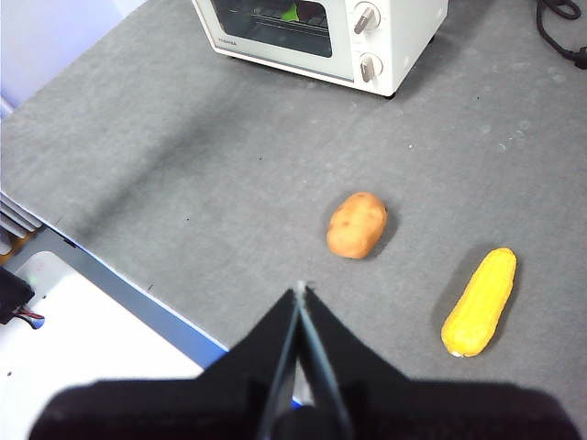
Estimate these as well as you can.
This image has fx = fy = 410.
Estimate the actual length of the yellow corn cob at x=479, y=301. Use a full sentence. Measured along its longest side, the yellow corn cob at x=479, y=301 is about 5.1 inches.
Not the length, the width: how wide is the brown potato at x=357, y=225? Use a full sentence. The physical width of the brown potato at x=357, y=225 comes out to 2.5 inches.
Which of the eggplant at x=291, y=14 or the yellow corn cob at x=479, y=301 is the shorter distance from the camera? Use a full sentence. Depth-wise, of the eggplant at x=291, y=14 and the yellow corn cob at x=479, y=301, the nearer is the yellow corn cob.
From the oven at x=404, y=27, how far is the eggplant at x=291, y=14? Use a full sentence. A straight line from the oven at x=404, y=27 to the eggplant at x=291, y=14 would be 6.4 inches long.
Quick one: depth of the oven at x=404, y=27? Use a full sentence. The estimated depth of the oven at x=404, y=27 from the camera is 22.3 inches.
